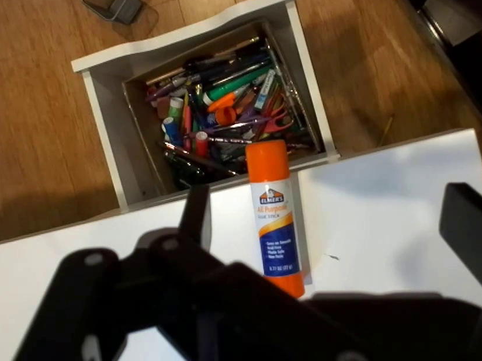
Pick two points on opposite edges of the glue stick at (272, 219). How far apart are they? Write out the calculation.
Physical size ≈ 2.5 cm
Edge pixels: (256, 222), (293, 217)
Apparent size = √((293 - 256)² + (222 - 217)²) = 37 px
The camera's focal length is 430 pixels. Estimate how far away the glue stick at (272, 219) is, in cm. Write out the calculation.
Distance from the camera = focal length × physical size / apparent size = 430 × 2.5 / 37 = 29.1 cm
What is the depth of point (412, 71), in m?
0.977
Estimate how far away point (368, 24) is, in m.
0.991
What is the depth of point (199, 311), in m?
0.095
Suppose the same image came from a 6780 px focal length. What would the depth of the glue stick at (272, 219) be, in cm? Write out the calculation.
Distance from the camera = focal length × physical size / apparent size = 6780 × 2.5 / 37 = 458.1 cm
